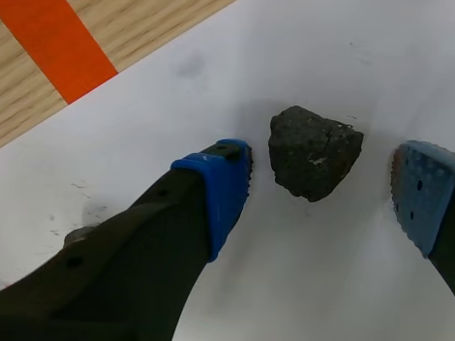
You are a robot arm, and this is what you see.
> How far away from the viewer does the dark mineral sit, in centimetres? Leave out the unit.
9.8
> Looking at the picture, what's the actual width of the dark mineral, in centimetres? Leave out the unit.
2.4
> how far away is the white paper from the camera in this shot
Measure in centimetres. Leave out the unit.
10.0
